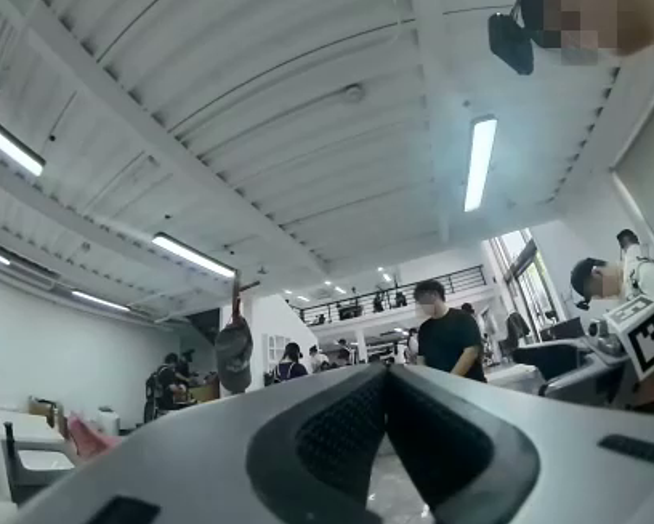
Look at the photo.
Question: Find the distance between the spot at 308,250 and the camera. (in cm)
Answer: 351 centimetres

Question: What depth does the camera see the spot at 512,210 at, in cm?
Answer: 297 centimetres

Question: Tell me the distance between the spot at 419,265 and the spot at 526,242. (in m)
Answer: 2.66 metres

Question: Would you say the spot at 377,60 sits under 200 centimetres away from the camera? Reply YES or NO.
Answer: YES

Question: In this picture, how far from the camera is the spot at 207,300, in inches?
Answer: 190 inches

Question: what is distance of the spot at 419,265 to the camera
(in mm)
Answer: 5769 millimetres

